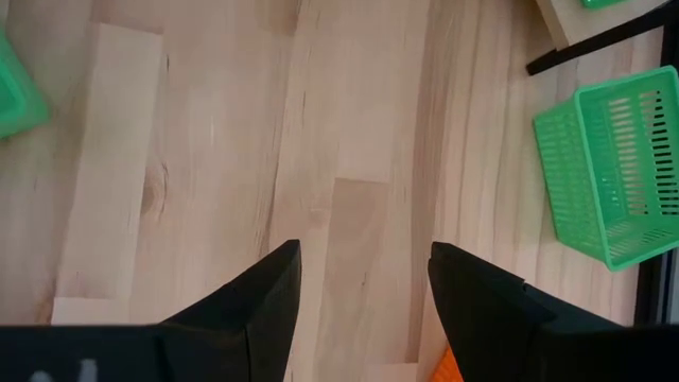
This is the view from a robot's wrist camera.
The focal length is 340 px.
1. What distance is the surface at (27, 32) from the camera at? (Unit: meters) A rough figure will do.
About 0.23 meters from the camera.
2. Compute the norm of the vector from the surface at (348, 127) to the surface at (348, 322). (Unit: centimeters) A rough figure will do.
Approximately 16 centimeters.
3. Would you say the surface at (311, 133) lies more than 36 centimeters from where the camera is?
No.
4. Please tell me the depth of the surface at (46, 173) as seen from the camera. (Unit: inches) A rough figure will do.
9 inches or so.
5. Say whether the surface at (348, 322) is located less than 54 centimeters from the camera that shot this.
Yes.
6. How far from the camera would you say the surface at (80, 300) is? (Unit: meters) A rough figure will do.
Somewhere near 0.23 meters.
